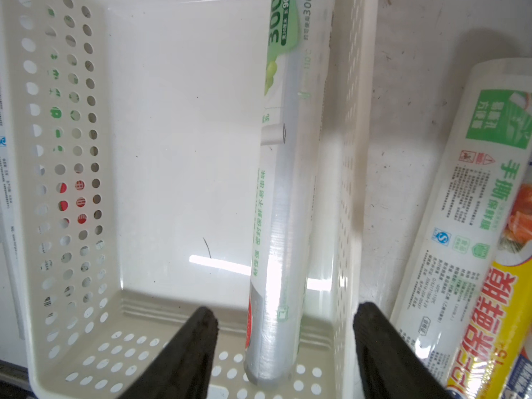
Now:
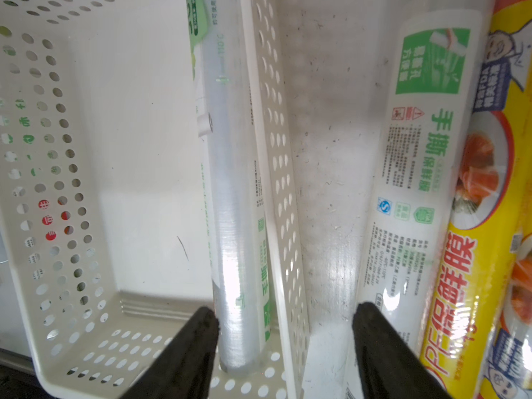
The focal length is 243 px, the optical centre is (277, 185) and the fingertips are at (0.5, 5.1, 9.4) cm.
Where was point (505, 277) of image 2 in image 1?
out of view
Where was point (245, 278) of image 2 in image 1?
[291, 290]
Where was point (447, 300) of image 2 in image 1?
[481, 326]
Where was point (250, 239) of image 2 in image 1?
[300, 252]
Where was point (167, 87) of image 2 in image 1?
[219, 85]
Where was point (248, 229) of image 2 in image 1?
[302, 243]
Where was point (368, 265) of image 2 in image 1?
[415, 288]
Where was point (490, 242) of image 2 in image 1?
[526, 279]
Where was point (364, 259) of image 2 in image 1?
[408, 282]
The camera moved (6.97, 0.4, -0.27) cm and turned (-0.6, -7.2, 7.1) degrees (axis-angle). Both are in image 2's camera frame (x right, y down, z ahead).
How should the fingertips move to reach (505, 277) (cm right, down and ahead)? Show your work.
Match in image 1: out of view, so can't triangulate
Estimated depth ≈ 14.9 cm
Right of the camera ≈ 14.0 cm
Down from the camera ≈ 5.3 cm
Offset = (right, down, depth) − fingertips = (14.0, 5.3, 14.9) − (0.5, 5.1, 9.4) = (13.5, 0.2, 5.5) cm
Between the fingers? no
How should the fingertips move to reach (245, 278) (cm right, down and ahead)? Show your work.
Match in image 1: (291, 290)
Lens distortion: small
Without the rotation = (291, 290) rotated by (0.6, 7.2, -7.1) degrees = (335, 284)
Parallax in x = 335 − 245 = 90 px
Pixels from centre = 335 − 277 = 58 px
Depth = (focal length × move right − pixels from centre × move ahead) ÷ parallax = (243 × 6.97 − 58 × (-0.27)) ÷ 90 = (1693.71 − (-15.66)) ÷ 90 = 1709.37 ÷ 90 = 19.0 cm
Right of the camera ≈ -2.5 cm
Down from the camera ≈ 6.8 cm
Offset = (right, down, depth) − fingertips = (-2.5, 6.8, 19.0) − (0.5, 5.1, 9.4) = (-3.0, 1.7, 9.6) cm
Between the fingers? no
